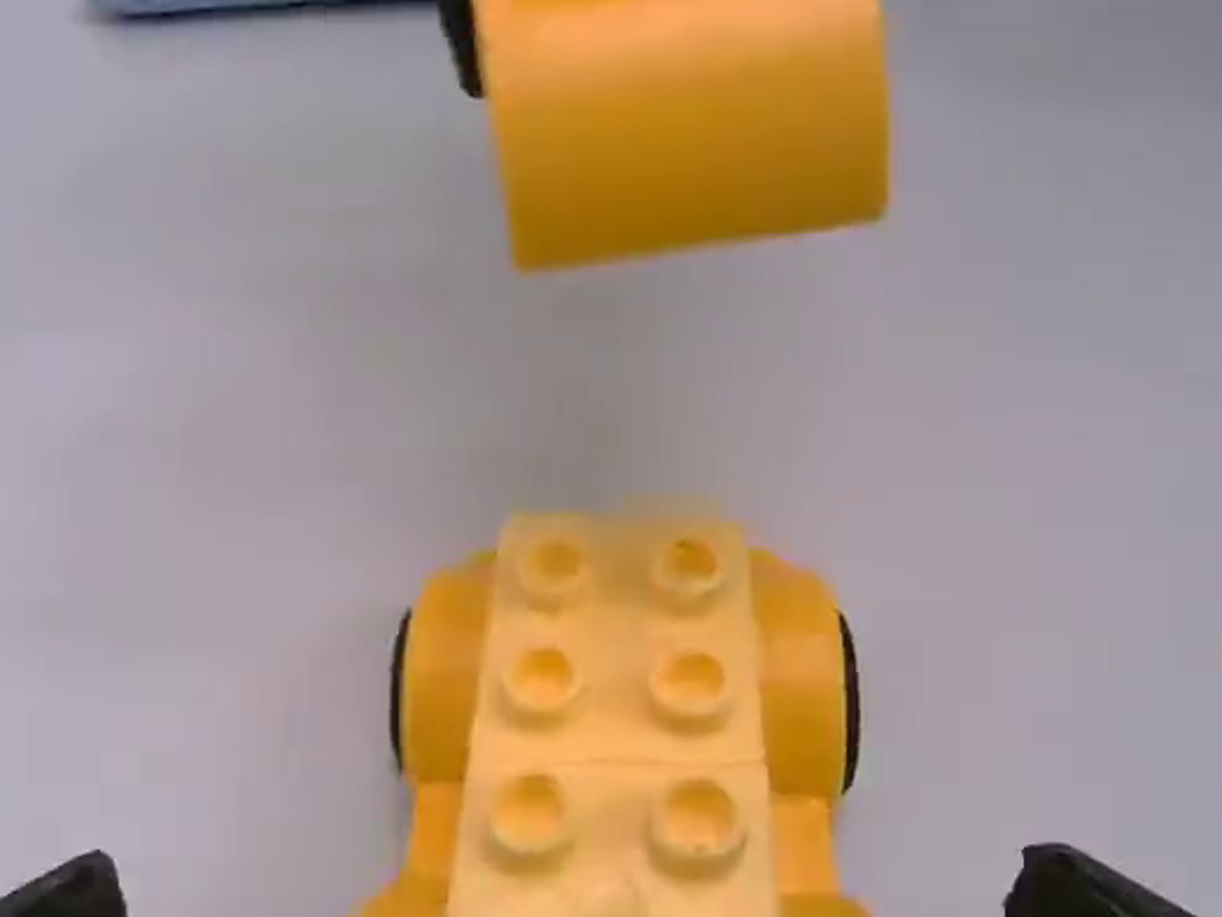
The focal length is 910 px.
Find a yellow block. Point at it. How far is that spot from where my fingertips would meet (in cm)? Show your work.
Where the fingertips would meet: at (572, 899), depth ≈ 9.5 cm
Yellow block: at (658, 122), depth ≈ 7.8 cm
Ahead = object depth − fingertip depth = 7.8 − 9.5 = -1.7 cm
Right of the fingertips ≈ 0.7 cm
Down from the fingertips ≈ -7.3 cm
Distance = √(ahead² + right² + down²) = √((-1.7)² + 0.7² + (-7.3)²) = 7.5 cm
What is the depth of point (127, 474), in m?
0.19
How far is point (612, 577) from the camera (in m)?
0.12
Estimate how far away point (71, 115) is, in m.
0.32
